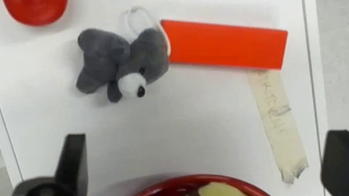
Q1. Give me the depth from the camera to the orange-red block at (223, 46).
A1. That's 32 cm.

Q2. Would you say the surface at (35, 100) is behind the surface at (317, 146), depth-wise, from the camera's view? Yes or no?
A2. no

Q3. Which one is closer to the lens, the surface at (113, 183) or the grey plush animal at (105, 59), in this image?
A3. The grey plush animal at (105, 59) is nearer the lens.

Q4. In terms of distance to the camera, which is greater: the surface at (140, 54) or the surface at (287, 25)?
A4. The surface at (287, 25) is deeper.

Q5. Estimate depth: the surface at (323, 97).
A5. Around 36 cm.

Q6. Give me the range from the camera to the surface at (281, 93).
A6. Maybe 35 cm.

